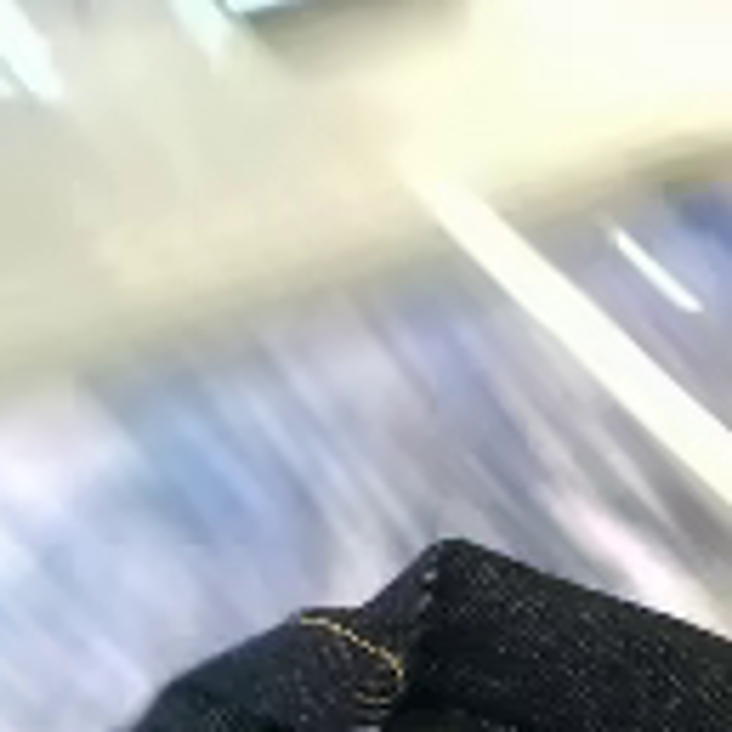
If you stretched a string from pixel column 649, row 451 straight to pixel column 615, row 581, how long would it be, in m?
0.118m
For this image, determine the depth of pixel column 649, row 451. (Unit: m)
0.885m
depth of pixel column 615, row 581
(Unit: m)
0.799m
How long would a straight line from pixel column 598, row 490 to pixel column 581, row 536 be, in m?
0.041m
